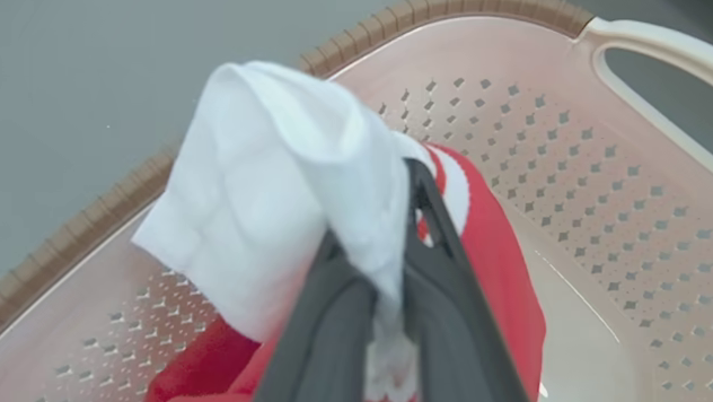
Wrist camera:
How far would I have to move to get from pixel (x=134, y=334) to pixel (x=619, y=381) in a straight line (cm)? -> 21.7cm
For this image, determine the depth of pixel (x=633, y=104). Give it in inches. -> 7.7in
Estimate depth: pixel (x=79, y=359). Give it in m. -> 0.194m
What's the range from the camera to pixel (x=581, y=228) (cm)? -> 25.3cm
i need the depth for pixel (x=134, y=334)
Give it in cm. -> 20.8cm
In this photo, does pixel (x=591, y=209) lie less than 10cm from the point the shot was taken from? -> nope
